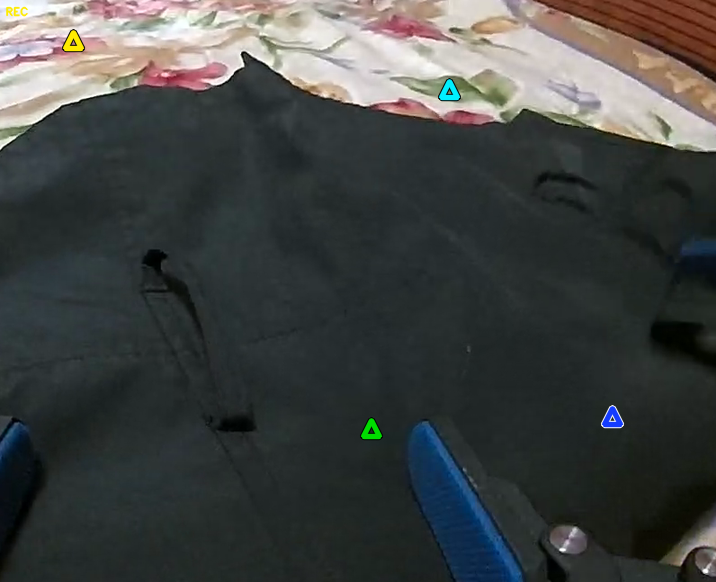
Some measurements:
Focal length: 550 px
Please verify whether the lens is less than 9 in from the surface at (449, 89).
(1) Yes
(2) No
2
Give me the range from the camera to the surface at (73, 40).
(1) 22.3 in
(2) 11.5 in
1
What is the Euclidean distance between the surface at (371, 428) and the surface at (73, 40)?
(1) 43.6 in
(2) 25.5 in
2
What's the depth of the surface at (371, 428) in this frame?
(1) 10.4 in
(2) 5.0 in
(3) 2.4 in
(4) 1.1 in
2
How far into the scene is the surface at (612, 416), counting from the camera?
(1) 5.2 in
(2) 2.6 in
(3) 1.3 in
1
